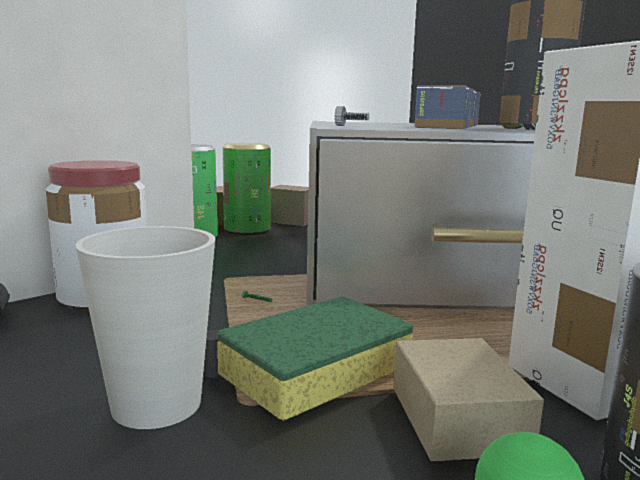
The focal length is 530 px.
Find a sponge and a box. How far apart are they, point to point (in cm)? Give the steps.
Sponge: at (310, 354), depth ≈ 30.8 cm
Box: at (289, 205), depth ≈ 80.0 cm
Offset in the image plane ≈ 12.4 cm
Depth offset = 80.0 − 30.8 = 49.2 cm
Distance = √(offset in the image plane² + depth offset²) = √(12.4² + 49.2²) = 50.7 cm
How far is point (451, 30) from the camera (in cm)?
518.5
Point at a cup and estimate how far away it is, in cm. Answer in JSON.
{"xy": [149, 318], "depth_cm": 26.8}
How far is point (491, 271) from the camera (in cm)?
45.0
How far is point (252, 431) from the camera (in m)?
0.290
